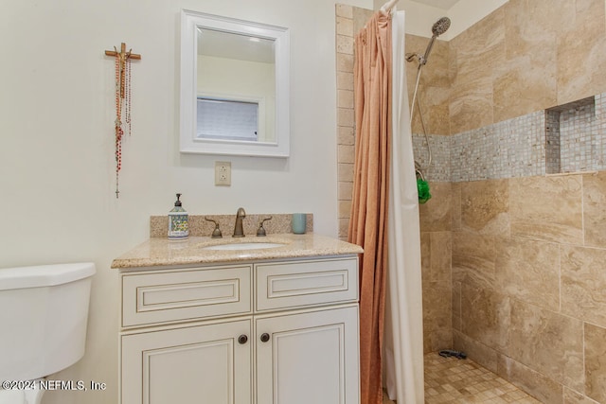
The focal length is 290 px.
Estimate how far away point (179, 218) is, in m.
1.30
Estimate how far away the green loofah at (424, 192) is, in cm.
173.8
